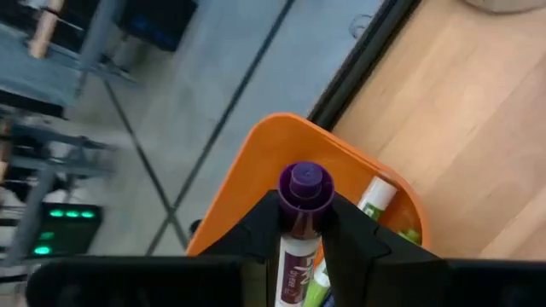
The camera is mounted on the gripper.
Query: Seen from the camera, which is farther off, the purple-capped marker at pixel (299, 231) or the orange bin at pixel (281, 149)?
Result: the orange bin
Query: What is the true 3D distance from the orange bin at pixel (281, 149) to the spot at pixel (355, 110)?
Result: 8 cm
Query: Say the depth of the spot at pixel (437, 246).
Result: 19 cm
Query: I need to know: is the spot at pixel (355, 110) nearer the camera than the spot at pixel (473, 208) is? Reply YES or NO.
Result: NO
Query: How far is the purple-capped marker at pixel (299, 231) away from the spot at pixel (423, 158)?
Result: 16 cm
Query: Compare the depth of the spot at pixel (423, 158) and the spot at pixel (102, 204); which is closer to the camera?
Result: the spot at pixel (423, 158)
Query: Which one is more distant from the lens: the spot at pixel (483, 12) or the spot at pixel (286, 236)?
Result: the spot at pixel (483, 12)
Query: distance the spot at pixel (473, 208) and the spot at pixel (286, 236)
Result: 15 cm
